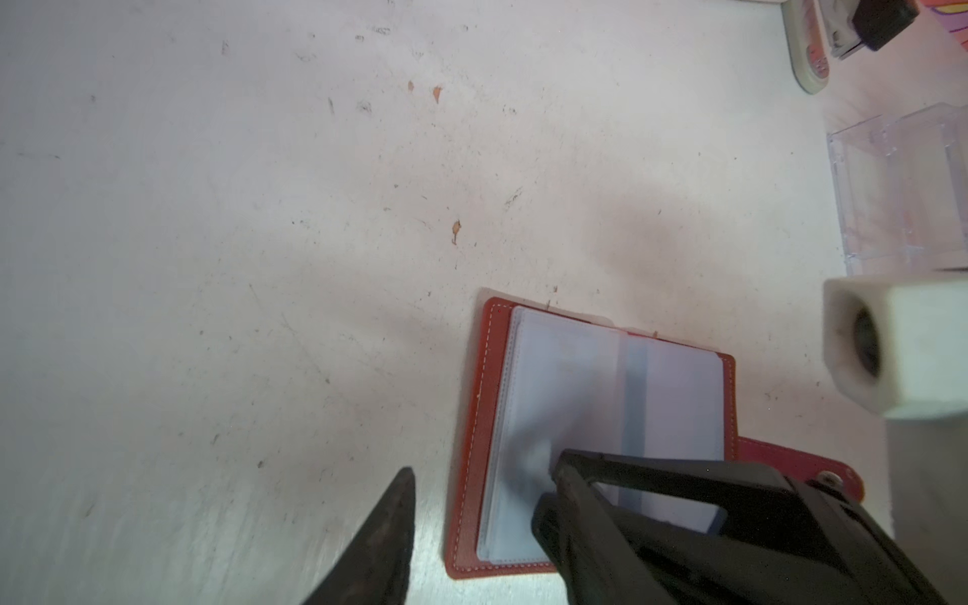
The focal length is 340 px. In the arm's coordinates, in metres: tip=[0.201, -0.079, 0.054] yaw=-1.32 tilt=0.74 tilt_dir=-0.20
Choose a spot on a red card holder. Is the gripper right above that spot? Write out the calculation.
Red card holder: pixel (469, 494)
Where the gripper would land: (439, 452)
Error right in the image ≈ 0.013 m
Error up in the image ≈ -0.017 m
Image right, in the arm's axes = (cos(yaw), sin(yaw)) = (cos(-1.32), sin(-1.32)) = (0.248, -0.969)
Image up, in the arm's axes = (-sin(yaw), cos(yaw)) = (0.969, 0.248)
Move = error right * image right + error up * image up = 0.013 * (0.248, -0.969) + (-0.017) * (0.969, 0.248) = (-0.013, -0.017) m
Goal = tip + move = (0.201, -0.079) + (-0.013, -0.017) = (0.188, -0.096) m
Distance to move = sqrt((-0.013)^2 + (-0.017)^2) = 0.021 m
Lined up (within 0.02 m)? 0.021 >= 0.02, so no
